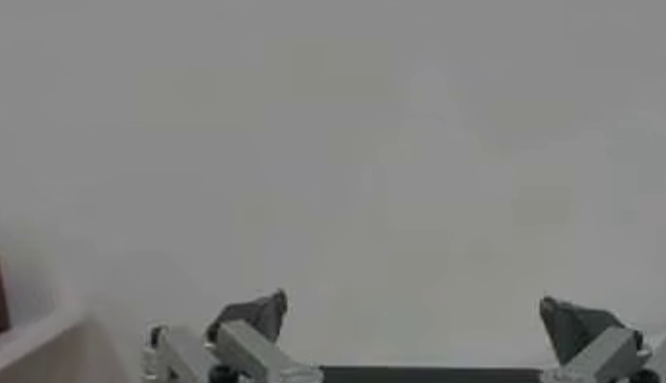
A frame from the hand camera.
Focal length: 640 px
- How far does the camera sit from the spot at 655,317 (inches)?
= 26.1
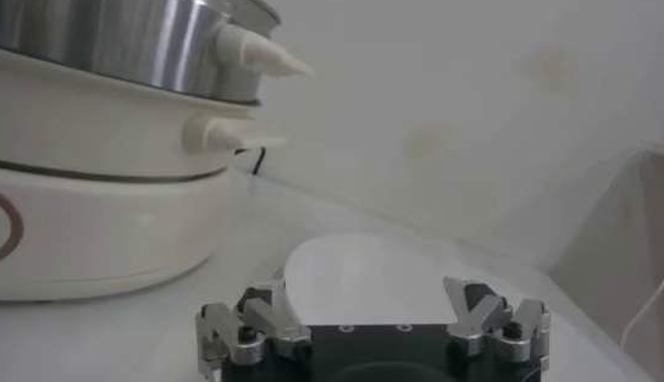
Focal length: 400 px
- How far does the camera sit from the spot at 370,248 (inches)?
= 18.6
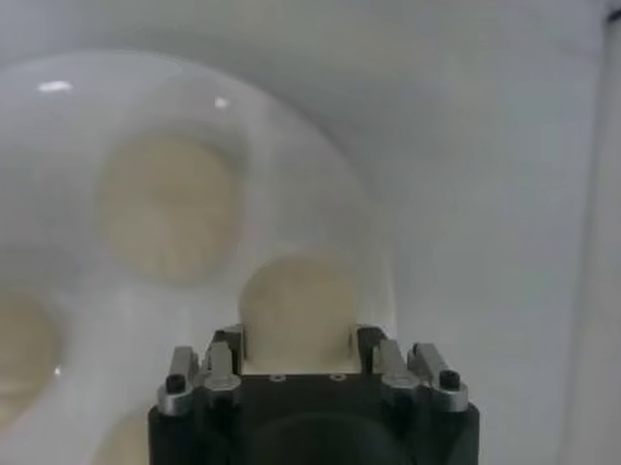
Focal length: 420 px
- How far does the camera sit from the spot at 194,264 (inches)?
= 10.1
